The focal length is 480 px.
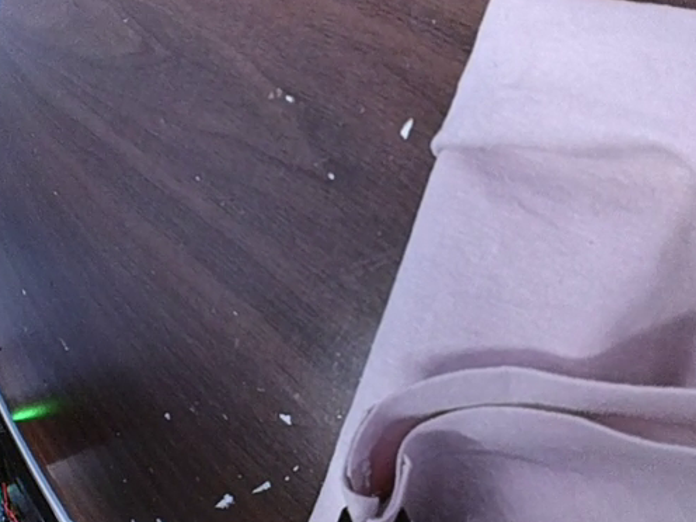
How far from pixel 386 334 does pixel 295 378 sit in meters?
0.031

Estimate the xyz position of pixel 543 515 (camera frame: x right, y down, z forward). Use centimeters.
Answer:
(4.1, 5.4, 8.5)

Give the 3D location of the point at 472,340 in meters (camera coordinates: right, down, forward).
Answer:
(0.025, 0.016, 0.093)

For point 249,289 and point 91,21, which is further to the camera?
point 91,21

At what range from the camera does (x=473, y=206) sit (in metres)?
0.092

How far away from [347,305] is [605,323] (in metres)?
0.058

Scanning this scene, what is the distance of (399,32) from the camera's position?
9.9 cm

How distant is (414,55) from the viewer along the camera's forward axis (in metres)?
0.098

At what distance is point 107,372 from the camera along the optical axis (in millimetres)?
177

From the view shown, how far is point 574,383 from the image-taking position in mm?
76

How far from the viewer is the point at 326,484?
0.120 m

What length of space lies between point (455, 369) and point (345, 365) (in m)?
0.029

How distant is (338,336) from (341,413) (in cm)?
2.0

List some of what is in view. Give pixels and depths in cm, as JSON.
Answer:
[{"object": "pink cloth", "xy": [585, 216], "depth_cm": 7.9}]

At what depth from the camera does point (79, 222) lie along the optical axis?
181 millimetres

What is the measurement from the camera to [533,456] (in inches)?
3.26

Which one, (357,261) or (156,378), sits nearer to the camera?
(357,261)

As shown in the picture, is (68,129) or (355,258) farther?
(68,129)
